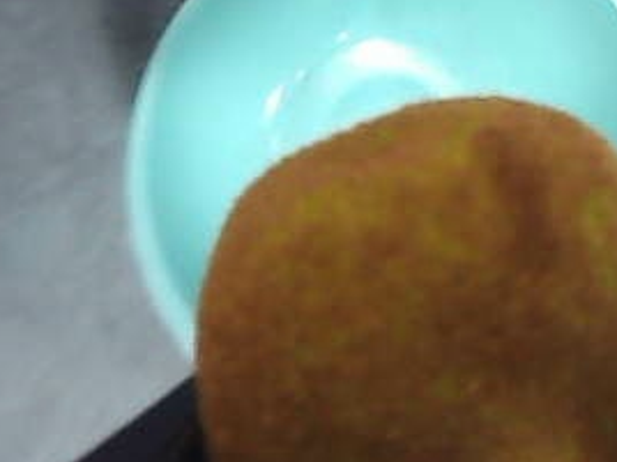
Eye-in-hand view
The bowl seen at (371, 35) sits 27.0 cm from the camera.
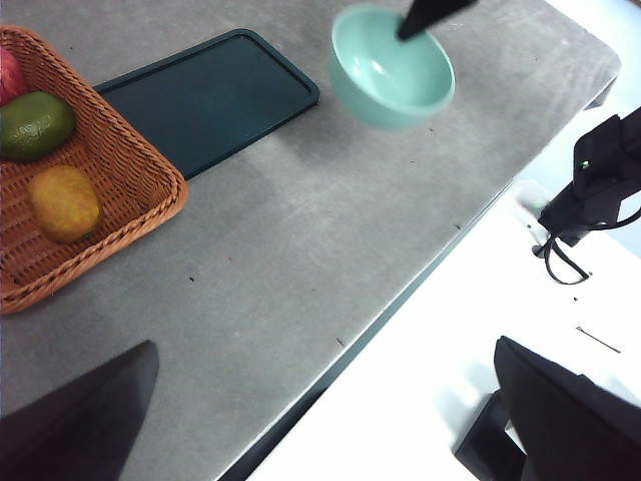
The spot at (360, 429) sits 40.8 cm from the camera.
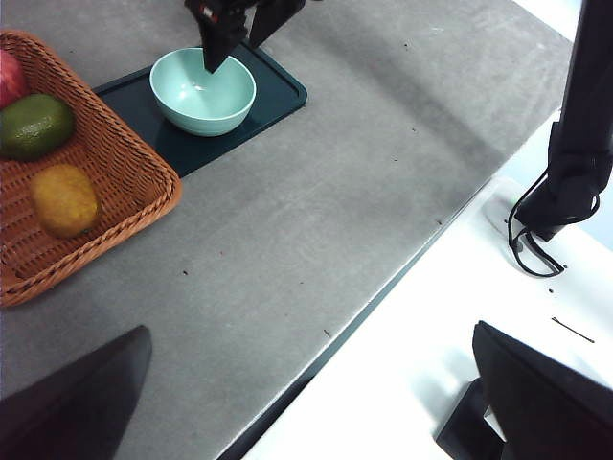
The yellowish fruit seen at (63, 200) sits 39.5 cm from the camera.
